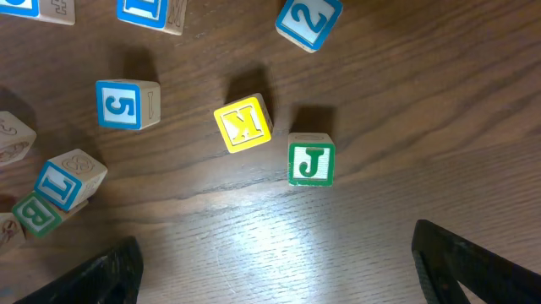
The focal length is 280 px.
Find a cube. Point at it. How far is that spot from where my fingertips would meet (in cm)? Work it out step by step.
Where the fingertips would meet: pixel (267, 251), depth: about 9.5 cm
Cube: pixel (243, 118), depth: about 17.5 cm
Ahead = object depth - fingertip depth = 17.5 - 9.5 = 8.0 cm
Right of the fingertips: about -1.6 cm
Down from the fingertips: about -5.5 cm
Distance = sqrt(ahead^2 + right^2 + down^2) = sqrt(8.0^2 + (-1.6)^2 + (-5.5)^2) = 9.8 cm
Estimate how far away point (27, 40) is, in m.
0.200
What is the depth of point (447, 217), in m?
0.218
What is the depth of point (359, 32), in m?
0.184
